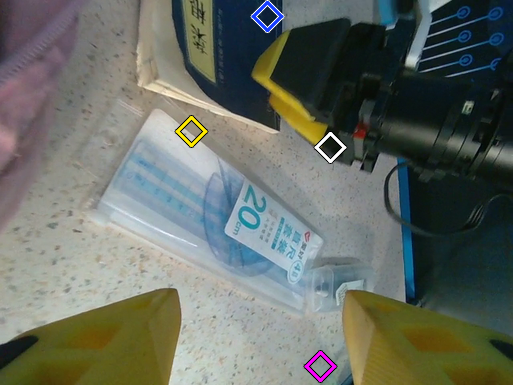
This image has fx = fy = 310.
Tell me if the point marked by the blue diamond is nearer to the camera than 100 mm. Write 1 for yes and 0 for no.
0
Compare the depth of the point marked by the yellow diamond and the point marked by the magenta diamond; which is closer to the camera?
the point marked by the yellow diamond
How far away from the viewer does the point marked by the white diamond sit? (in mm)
about 243 mm
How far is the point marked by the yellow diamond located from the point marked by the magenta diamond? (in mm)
about 275 mm
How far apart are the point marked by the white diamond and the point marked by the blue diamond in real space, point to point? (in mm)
about 129 mm
